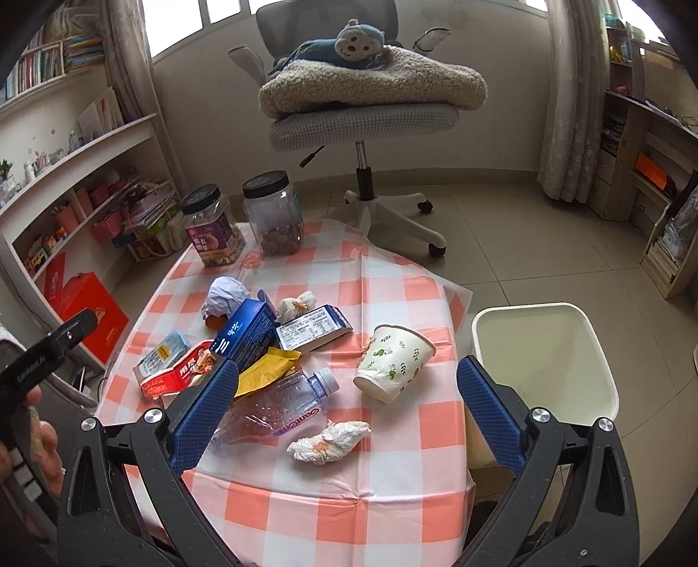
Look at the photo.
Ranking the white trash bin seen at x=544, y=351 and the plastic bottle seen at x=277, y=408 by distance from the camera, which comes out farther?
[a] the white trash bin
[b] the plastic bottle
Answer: [a]
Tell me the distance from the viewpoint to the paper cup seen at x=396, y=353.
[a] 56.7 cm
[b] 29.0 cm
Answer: [b]
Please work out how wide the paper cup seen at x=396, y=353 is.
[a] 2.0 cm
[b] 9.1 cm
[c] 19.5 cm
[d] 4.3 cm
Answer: [b]
